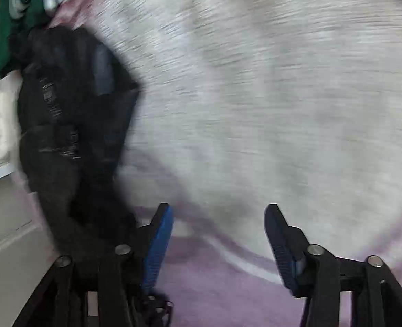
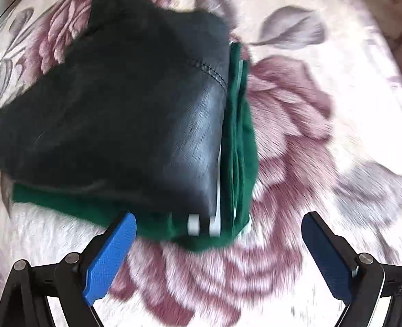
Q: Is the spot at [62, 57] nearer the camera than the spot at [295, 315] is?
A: No.
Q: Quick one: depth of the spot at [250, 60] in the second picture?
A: 0.385 m.
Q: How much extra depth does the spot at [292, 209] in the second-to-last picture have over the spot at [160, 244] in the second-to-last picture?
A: 0.035 m.
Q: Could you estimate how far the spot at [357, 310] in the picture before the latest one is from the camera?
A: 0.044 m.
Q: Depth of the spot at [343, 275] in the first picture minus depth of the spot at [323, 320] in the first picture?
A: 0.022 m.
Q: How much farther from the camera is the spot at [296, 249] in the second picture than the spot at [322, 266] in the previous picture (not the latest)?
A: 0.221 m.
